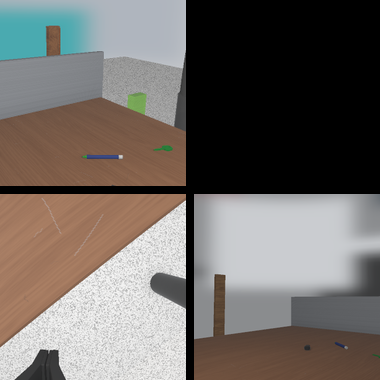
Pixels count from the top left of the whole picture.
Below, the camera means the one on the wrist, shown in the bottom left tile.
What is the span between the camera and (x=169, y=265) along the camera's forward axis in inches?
37.05

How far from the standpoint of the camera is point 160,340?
988 mm

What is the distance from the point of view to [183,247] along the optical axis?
935 millimetres

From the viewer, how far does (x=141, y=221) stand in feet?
0.508

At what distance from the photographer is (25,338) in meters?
0.941

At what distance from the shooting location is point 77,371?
0.981 meters

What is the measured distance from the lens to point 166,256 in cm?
93.5

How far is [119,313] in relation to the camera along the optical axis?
955mm

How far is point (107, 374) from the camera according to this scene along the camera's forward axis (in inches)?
39.14
